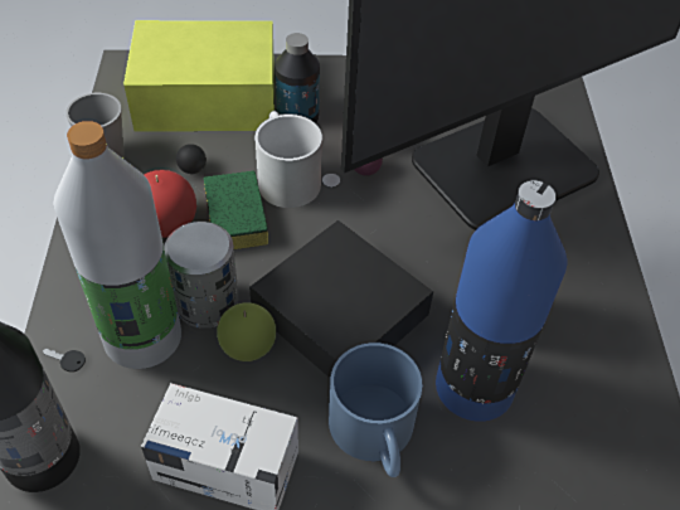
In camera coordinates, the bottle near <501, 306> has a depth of 71.3 centimeters.
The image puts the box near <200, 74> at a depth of 109.2 centimeters.
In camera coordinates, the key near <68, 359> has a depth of 90.3 centimeters.
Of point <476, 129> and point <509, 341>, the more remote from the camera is point <476, 129>.
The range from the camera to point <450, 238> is 103.6 centimeters.
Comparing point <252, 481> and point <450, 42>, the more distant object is point <450, 42>.
